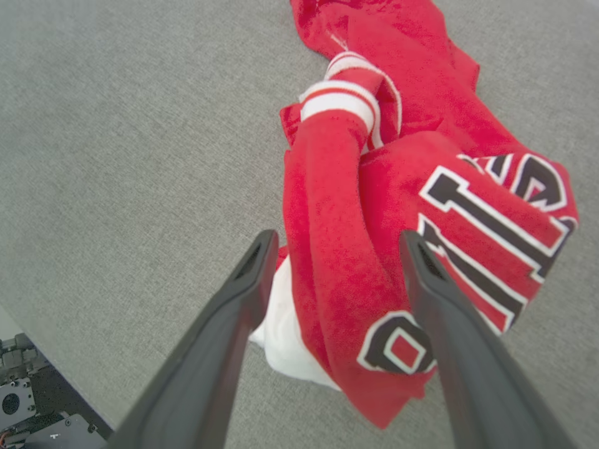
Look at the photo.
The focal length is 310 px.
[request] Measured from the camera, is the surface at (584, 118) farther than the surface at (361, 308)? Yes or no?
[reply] yes
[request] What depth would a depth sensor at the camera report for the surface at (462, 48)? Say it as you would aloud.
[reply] twenty-one centimetres
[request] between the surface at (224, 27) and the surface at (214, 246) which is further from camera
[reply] the surface at (224, 27)
